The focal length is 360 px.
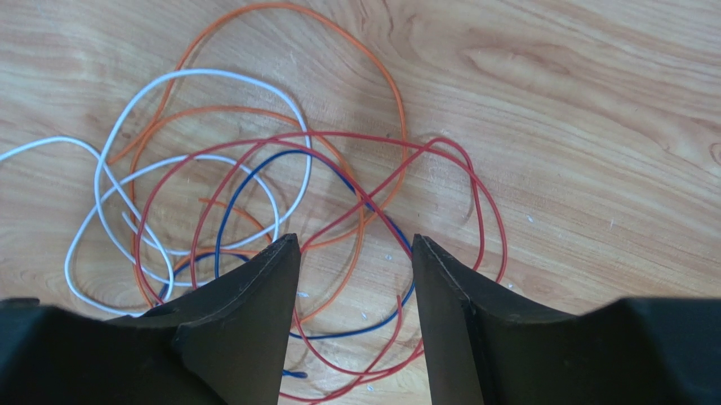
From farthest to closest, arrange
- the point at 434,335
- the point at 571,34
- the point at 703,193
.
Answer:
the point at 703,193, the point at 571,34, the point at 434,335

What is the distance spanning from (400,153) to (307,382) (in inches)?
6.11

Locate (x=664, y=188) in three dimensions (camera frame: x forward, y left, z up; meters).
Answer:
(0.176, -0.151, 0.006)

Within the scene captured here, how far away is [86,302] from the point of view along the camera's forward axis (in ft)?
0.69

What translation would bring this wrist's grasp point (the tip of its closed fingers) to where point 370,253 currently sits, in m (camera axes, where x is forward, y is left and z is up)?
(0.044, -0.009, -0.011)

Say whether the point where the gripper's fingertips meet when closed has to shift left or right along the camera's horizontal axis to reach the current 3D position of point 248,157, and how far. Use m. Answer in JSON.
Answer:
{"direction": "left", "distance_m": 0.051}

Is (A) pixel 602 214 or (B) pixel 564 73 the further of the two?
(A) pixel 602 214

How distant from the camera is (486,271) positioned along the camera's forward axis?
0.640 feet

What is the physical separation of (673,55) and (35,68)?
284 millimetres

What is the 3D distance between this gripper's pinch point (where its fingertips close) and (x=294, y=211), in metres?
0.05

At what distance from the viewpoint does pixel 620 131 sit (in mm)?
167

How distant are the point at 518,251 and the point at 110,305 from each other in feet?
0.76

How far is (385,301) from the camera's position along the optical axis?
8.02 inches

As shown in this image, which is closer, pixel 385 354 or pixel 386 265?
pixel 386 265

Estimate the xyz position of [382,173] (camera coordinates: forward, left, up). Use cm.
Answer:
(17.7, -1.3, 1.4)

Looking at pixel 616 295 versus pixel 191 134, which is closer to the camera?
pixel 191 134

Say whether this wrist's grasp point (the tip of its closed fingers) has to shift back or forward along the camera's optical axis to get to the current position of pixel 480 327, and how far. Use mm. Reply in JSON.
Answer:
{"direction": "back", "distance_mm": 84}

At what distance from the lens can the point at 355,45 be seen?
0.16 m

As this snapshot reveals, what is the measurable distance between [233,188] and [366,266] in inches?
3.16

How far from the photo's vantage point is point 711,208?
0.18 metres

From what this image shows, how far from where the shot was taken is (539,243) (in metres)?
0.19

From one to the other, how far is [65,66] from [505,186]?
21.4 centimetres

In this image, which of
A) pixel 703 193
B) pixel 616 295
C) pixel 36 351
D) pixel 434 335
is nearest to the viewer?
pixel 36 351

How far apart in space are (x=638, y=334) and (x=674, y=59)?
18.2 cm

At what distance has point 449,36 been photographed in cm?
15.5

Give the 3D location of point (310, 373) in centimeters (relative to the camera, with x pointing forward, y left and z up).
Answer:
(22.4, 2.8, -10.7)

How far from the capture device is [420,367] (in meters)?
0.22
